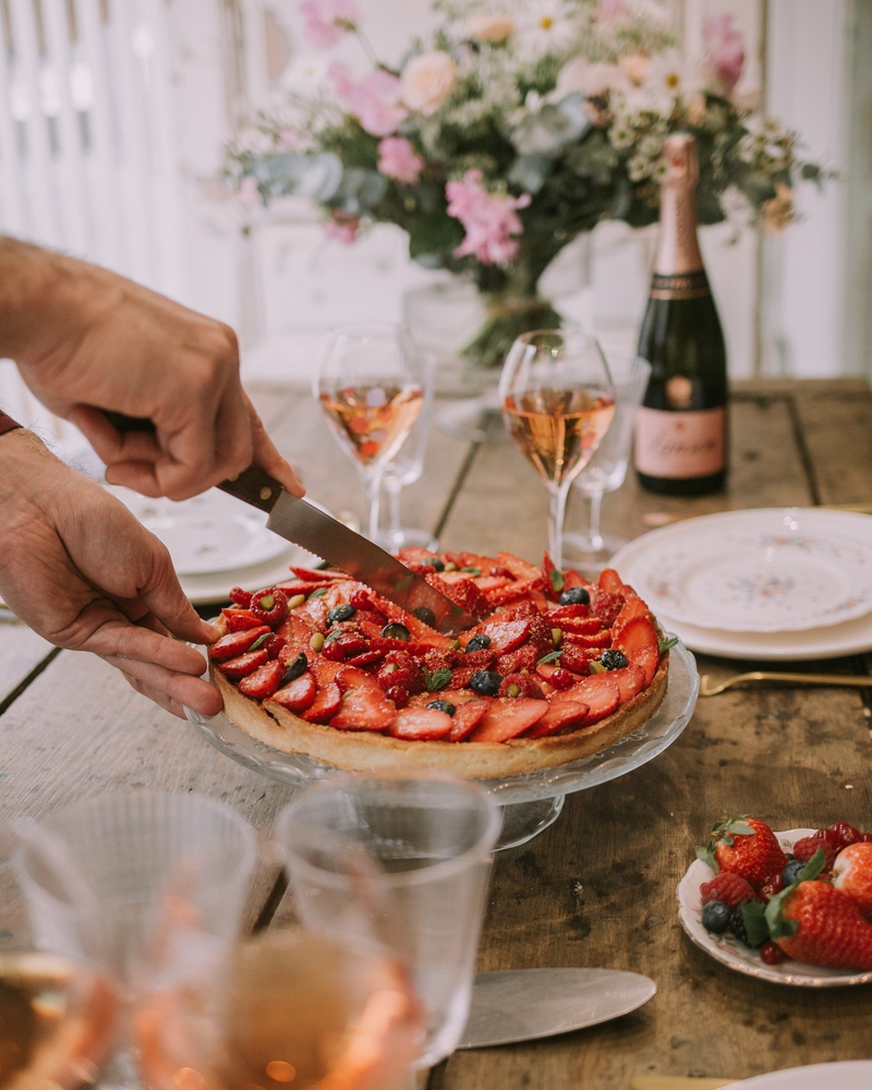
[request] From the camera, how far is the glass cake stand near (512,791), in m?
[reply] 0.923 m.
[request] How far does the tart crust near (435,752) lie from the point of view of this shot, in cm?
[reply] 94.7 cm.
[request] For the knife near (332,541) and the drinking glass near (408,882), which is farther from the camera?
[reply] The knife.
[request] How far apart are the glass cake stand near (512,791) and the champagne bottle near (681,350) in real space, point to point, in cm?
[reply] 71.8 cm.
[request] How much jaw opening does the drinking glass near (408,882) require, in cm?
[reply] 8.9 cm.
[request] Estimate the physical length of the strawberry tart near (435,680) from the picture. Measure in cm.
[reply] 26.6 cm.
